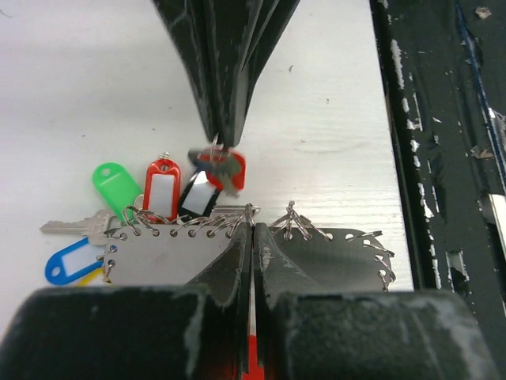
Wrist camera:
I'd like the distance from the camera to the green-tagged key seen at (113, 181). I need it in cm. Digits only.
20.4
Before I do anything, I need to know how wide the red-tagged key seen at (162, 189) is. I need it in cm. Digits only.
2.3
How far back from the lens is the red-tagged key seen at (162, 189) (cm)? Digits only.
19.7
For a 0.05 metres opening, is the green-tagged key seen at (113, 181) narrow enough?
yes
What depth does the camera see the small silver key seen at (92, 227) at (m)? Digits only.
0.197
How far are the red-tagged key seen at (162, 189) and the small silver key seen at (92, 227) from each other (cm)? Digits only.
5.2
